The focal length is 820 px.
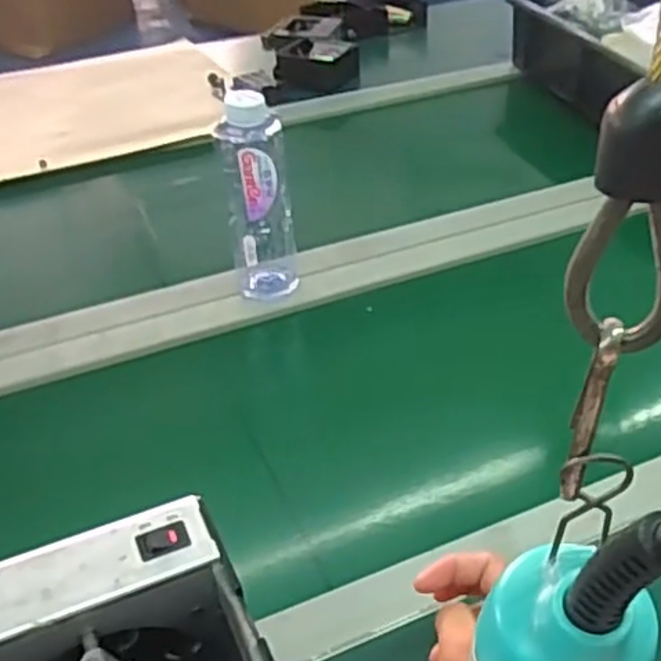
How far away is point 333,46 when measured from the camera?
47.94 inches

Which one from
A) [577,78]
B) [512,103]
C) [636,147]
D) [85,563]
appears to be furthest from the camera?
[512,103]

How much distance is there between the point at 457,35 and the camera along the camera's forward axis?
1436 millimetres

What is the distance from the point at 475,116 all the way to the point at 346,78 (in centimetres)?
26.0

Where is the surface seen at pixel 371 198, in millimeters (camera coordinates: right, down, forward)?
(70, -216, 1392)

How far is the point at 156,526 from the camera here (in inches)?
14.06

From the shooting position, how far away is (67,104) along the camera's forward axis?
123.8 centimetres

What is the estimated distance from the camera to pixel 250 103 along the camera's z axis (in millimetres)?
670

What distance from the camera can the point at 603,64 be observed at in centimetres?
99.6

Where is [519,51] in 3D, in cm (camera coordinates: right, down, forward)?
(26.7, -38.6, 117.9)

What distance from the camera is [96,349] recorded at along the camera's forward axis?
2.396 feet

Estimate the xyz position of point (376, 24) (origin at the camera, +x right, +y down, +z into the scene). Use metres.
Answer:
(0.077, -0.476, 1.348)

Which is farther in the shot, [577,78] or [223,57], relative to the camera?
[223,57]

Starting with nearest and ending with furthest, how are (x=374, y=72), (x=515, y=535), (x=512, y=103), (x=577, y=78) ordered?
(x=515, y=535), (x=577, y=78), (x=512, y=103), (x=374, y=72)

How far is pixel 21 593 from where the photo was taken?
33.4cm

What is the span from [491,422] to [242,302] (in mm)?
354

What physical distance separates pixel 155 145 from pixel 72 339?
42.6 cm

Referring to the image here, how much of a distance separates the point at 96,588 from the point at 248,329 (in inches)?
19.31

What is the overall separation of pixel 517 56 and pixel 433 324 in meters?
0.496

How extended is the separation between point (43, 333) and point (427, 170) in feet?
2.689

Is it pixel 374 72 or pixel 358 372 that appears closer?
pixel 358 372

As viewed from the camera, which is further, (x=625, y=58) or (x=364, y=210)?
(x=364, y=210)

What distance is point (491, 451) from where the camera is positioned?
96.5cm
